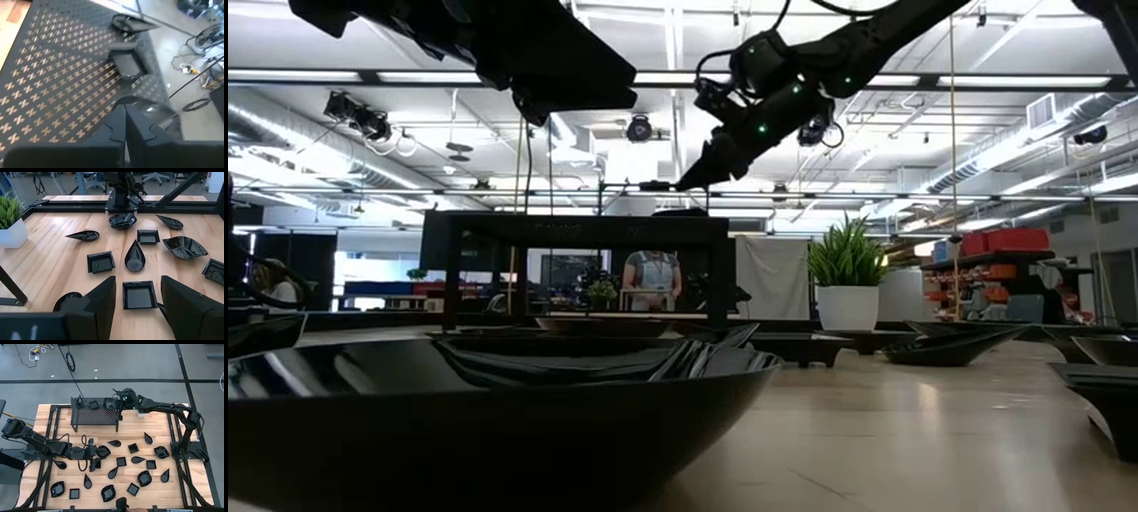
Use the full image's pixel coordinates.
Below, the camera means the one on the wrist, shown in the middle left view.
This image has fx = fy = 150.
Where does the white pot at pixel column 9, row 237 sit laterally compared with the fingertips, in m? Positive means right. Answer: -0.325
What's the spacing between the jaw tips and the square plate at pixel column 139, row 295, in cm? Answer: 19.5
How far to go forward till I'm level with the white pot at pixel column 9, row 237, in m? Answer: 0.298
